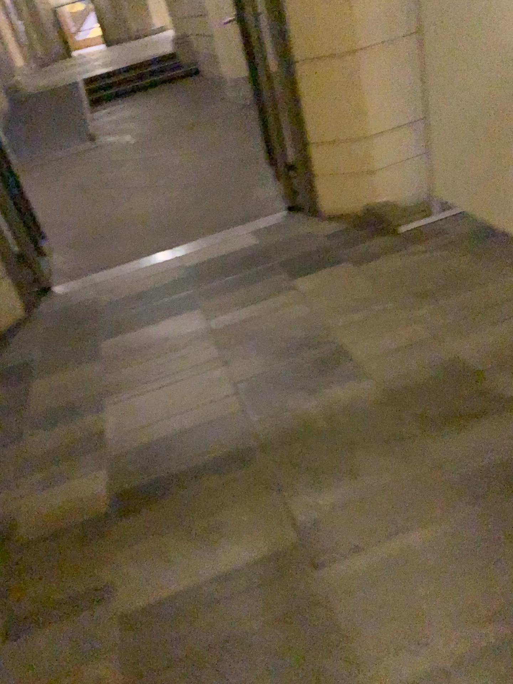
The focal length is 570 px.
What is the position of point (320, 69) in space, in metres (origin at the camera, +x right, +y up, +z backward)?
(0.33, 1.34, -2.86)

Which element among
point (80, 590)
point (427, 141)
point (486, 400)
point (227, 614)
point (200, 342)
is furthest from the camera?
point (427, 141)

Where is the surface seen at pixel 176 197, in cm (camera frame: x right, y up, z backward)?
(-60, 105, -432)

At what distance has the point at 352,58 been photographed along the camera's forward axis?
9.14ft

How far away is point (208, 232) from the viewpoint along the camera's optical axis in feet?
11.7

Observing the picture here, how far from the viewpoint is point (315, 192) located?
3.27m

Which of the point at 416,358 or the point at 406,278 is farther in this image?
the point at 406,278

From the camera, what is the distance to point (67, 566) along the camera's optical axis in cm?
159

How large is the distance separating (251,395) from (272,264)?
107 centimetres

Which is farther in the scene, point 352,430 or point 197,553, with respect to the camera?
point 352,430

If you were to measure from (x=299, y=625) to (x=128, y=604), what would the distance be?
1.48 ft

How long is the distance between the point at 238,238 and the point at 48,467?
1.85 m

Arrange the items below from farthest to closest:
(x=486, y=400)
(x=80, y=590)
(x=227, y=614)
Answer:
(x=486, y=400)
(x=80, y=590)
(x=227, y=614)

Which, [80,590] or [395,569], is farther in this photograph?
[80,590]

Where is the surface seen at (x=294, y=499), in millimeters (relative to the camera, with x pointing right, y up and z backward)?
(110, -467, -1604)

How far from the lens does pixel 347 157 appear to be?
3.06m

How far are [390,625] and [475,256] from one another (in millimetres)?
1723

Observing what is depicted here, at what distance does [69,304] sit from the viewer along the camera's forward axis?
123 inches

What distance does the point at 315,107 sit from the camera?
299 cm

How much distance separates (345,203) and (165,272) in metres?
1.09

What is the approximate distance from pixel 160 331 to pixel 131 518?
1.09 metres

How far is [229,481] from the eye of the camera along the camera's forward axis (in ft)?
5.65

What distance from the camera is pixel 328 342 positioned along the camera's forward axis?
7.27ft
